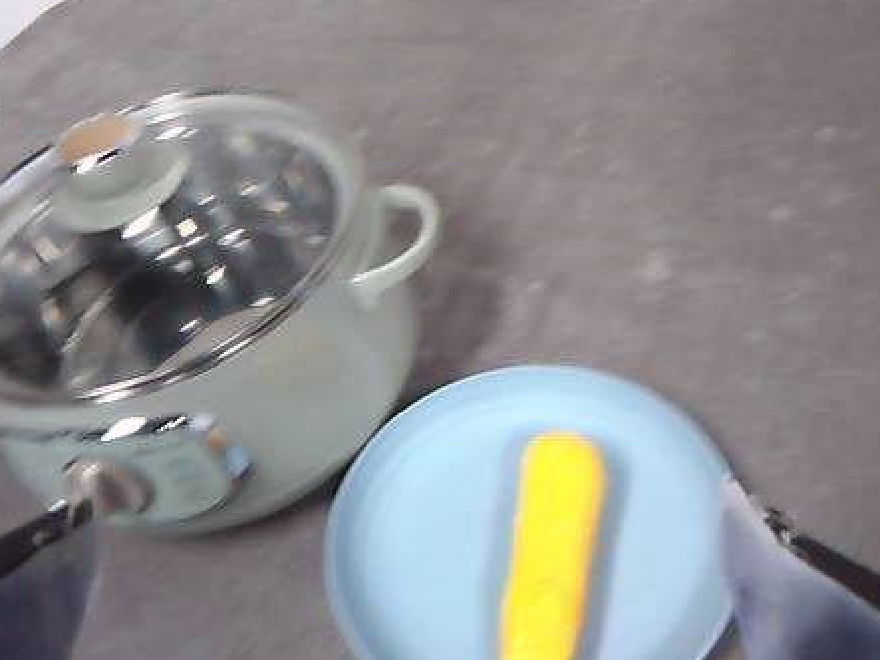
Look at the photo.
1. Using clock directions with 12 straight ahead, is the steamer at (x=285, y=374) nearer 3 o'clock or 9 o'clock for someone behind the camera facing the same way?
9 o'clock
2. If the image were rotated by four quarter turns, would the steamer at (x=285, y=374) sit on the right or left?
Left
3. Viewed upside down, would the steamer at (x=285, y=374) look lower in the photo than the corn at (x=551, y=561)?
Yes
